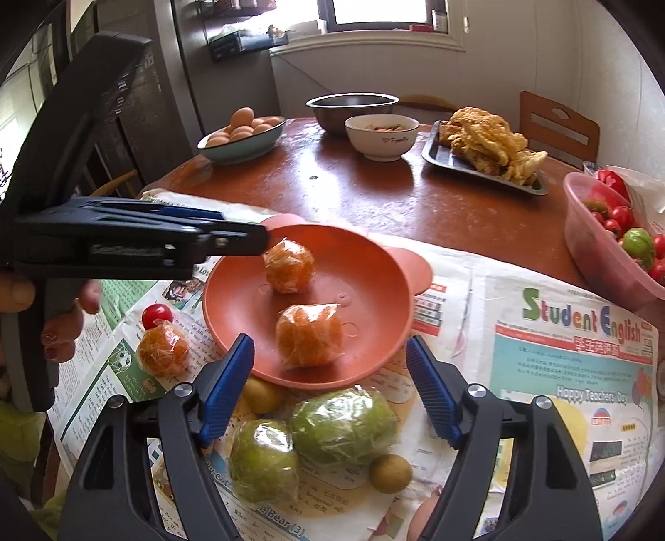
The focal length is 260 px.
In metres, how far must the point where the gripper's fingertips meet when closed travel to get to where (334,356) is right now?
0.015

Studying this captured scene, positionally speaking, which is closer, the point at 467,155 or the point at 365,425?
the point at 365,425

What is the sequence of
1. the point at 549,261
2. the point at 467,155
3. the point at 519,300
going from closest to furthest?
the point at 519,300 < the point at 549,261 < the point at 467,155

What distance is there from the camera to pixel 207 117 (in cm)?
71.4

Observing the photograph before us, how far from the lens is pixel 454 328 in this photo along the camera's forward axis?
0.165 metres

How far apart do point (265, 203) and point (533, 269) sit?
1.040ft

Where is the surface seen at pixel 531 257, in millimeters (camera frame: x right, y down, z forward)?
(209, -18, 203)

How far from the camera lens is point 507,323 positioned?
0.160m

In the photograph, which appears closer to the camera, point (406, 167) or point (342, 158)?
point (406, 167)

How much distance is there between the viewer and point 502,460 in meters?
0.098

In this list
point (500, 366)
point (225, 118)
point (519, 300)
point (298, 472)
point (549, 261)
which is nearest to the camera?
point (298, 472)

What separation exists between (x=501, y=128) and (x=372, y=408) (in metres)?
0.412

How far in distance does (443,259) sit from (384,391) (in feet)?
0.420

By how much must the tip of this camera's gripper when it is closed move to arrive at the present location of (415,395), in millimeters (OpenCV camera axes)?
(52, 39, 11)

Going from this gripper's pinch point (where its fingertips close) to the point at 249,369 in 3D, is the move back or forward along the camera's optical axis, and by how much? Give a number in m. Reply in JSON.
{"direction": "back", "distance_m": 0.018}

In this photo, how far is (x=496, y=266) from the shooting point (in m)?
0.195

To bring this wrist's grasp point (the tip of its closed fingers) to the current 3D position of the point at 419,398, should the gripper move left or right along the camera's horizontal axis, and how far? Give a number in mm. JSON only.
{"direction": "right", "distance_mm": 55}

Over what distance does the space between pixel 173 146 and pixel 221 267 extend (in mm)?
845

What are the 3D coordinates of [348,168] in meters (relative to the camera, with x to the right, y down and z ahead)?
(0.028, -0.155, 0.350)

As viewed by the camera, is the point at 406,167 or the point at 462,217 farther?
the point at 406,167

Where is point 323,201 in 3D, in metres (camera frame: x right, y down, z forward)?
(-0.008, -0.087, 0.296)

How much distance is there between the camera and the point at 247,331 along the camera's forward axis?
178 mm

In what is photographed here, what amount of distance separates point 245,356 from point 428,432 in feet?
0.375

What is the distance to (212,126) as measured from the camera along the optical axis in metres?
0.755

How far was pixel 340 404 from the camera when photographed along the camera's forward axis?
11.3 cm

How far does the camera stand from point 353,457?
0.316 feet

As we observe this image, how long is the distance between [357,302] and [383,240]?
0.079 metres
